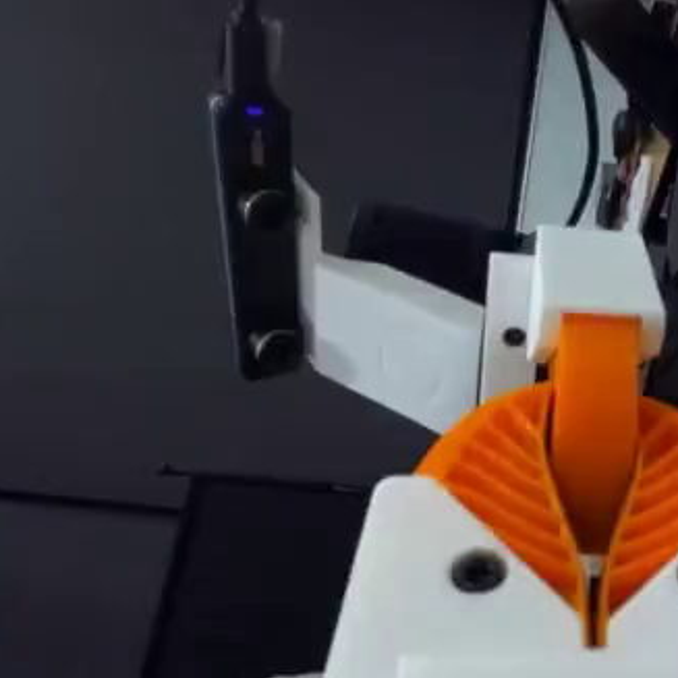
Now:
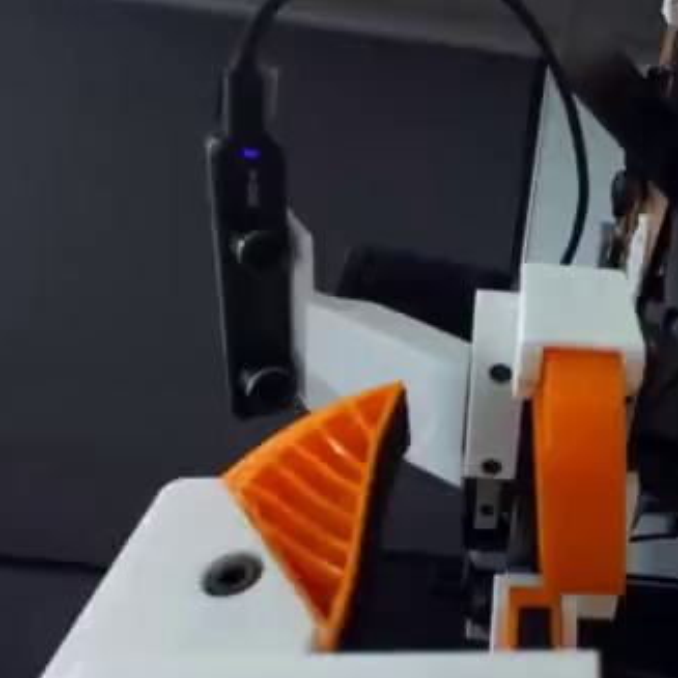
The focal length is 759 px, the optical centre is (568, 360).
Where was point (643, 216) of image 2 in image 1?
[645, 158]
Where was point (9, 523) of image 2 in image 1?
[11, 459]
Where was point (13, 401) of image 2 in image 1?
[10, 338]
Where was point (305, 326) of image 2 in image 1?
[313, 287]
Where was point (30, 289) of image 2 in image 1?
[21, 224]
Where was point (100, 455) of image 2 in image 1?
[99, 393]
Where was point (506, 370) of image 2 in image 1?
[521, 333]
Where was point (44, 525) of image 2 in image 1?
[47, 462]
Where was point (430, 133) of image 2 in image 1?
[426, 66]
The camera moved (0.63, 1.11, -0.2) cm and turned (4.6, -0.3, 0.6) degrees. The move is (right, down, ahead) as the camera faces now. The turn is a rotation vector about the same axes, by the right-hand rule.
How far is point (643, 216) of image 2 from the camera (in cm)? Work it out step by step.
In image 1: (645, 158)
Lens distortion: small
Corrected for the turn = (645, 158) rotated by (-4.6, 0.3, -0.6) degrees = (646, 221)
Shift in y = 221 − 216 = 5 px, too small to triangulate
Depth by eye ≈ 196.3 cm
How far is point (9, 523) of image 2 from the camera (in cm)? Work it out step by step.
In image 1: (11, 459)
Lens distortion: small
Corrected for the turn = (11, 459) rotated by (-4.6, 0.3, -0.6) degrees = (11, 527)
Shift in y = 527 − 523 = 4 px, too small to triangulate
Depth by eye ≈ 232.1 cm
